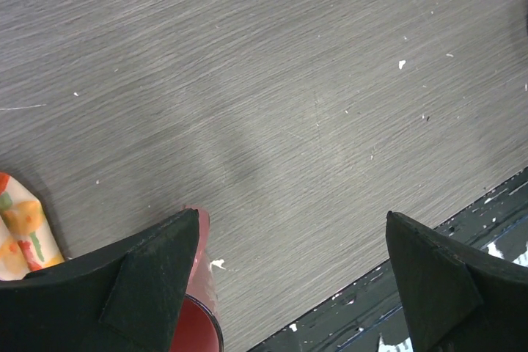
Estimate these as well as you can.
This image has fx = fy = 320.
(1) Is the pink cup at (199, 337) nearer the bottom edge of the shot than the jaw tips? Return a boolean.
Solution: true
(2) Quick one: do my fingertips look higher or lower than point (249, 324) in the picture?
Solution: higher
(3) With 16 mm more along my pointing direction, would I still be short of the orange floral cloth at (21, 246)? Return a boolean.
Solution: true
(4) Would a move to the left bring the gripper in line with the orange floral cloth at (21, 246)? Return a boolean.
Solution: true
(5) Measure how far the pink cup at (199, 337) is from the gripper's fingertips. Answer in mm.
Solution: 149 mm
